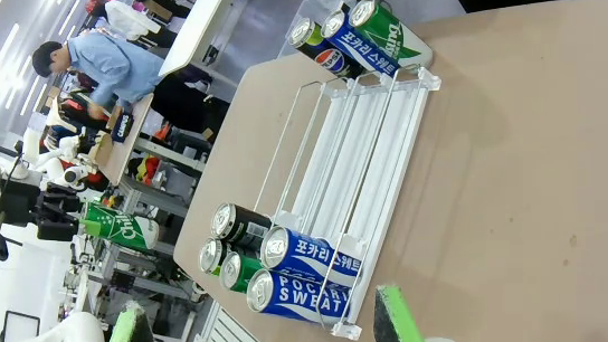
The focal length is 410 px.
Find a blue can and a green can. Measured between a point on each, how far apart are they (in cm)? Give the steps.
Blue can: pixel (336, 30), depth ≈ 55.4 cm
Green can: pixel (239, 267), depth ≈ 52.5 cm
Difference across the image ≈ 35.8 cm
Depth difference = 55.4 - 52.5 = 2.9 cm
Total distance = sqrt(difference across the image^2 + depth difference^2) = sqrt(35.8^2 + 2.9^2) = 35.9 cm
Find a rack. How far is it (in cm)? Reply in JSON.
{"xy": [343, 200], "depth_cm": 61.0}
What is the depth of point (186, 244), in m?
1.062
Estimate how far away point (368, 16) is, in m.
0.495
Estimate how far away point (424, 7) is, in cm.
188.1
